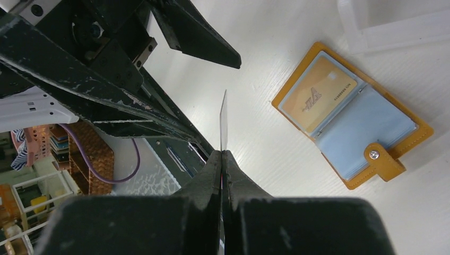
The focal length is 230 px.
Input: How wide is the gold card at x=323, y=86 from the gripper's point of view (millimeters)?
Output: I'd say 57mm.
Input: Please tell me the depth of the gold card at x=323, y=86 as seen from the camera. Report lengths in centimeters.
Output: Around 28.1cm.
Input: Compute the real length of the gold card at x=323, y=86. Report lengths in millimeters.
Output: Best guess, 87mm.
